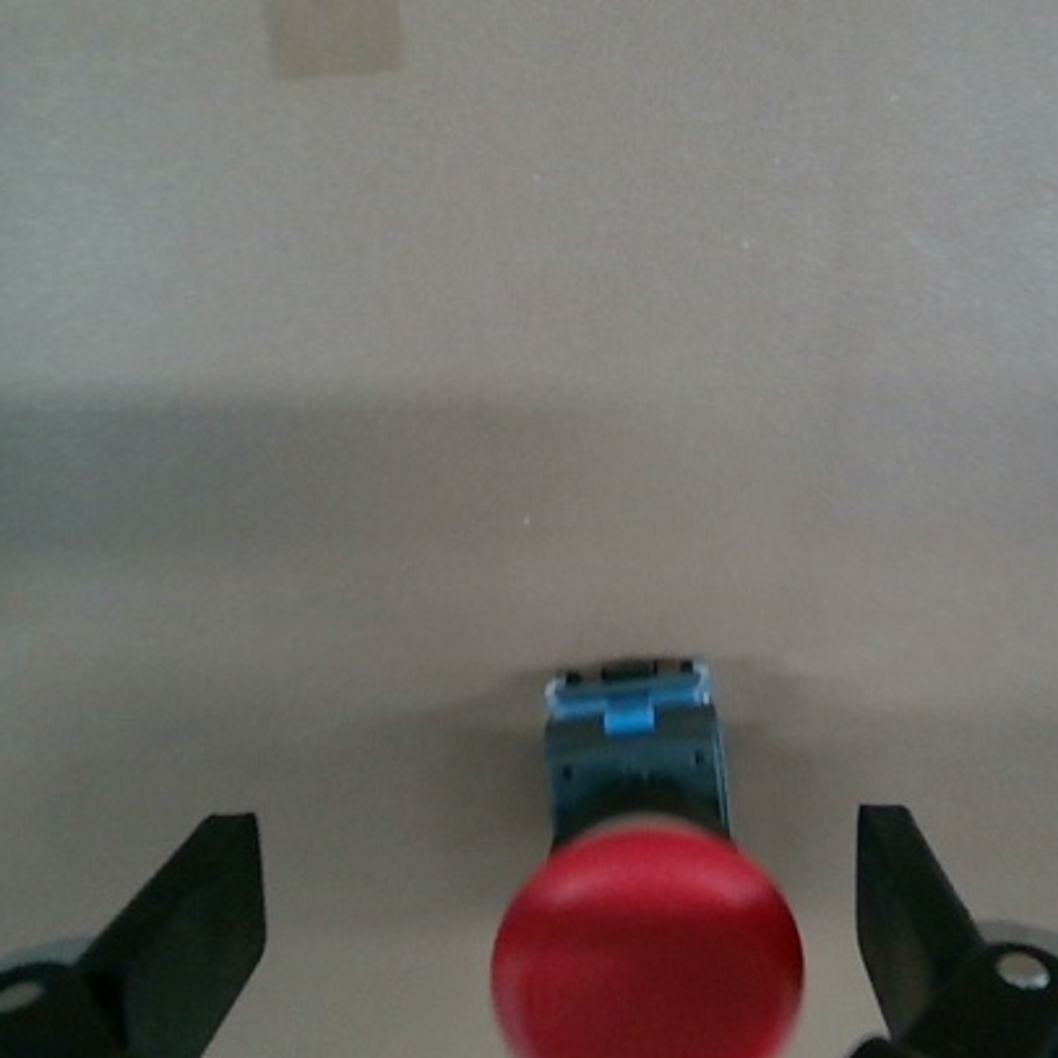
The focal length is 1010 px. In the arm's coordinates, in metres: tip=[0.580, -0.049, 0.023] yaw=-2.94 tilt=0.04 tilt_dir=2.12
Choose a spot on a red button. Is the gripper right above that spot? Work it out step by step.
Red button: pixel (647, 949)
Where the gripper would land: (564, 833)
Gap right in the image ≈ 0.012 m
Gap up in the image ≈ 0.006 m (measured in the arm's xy plane; from this camera angle, the point appears below the landing spot)
Image right, in the arm's axes = (cos(yaw), sin(yaw)) = (cos(-2.94), sin(-2.94)) = (-0.980, -0.200)
Image up, in the arm's axes = (-sin(yaw), cos(yaw)) = (0.200, -0.980)
Move = gap right × image right + gap up × image up = 0.012 × (-0.980, -0.200) + 0.006 × (0.200, -0.980) = (-0.011, -0.008) m
Goal = tip + move = (0.580, -0.049) + (-0.011, -0.008) = (0.569, -0.057) m
Distance to move = √((-0.011)² + (-0.008)²) = 0.014 m
Lined up (within 0.02 m)? 0.014 < 0.02, so yes
